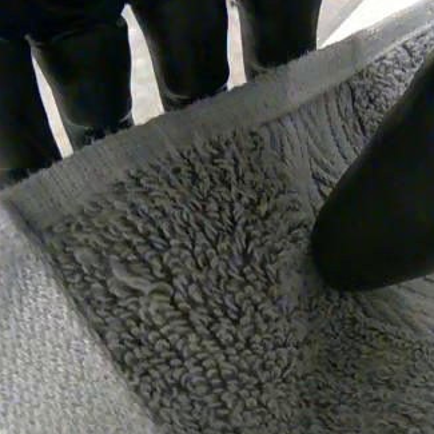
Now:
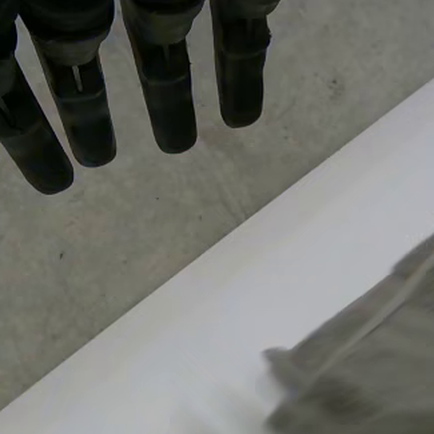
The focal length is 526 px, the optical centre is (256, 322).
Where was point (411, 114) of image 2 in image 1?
out of view
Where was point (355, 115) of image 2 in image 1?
out of view
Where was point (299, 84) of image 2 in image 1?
out of view
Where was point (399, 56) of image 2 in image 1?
out of view
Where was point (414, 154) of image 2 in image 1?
out of view
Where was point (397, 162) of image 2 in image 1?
out of view
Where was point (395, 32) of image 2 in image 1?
out of view
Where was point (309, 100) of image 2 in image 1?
out of view
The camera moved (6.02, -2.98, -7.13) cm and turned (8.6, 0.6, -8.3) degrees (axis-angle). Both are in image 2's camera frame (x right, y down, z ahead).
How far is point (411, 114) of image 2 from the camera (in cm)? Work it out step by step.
Same point in image 1: out of view, so can't triangulate
Depth by eye ≈ 68.0 cm
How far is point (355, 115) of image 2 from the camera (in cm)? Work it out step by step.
Same point in image 1: out of view, so can't triangulate
Depth by eye ≈ 73.2 cm
